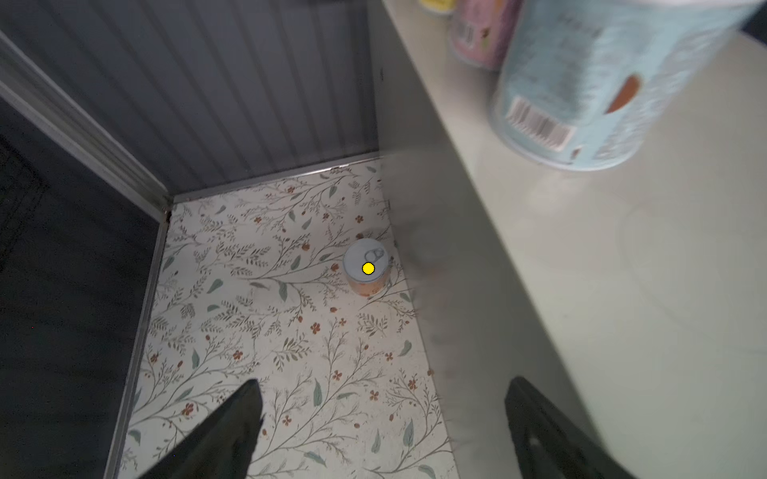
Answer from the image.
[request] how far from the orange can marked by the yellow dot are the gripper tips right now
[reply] approximately 13.3 in
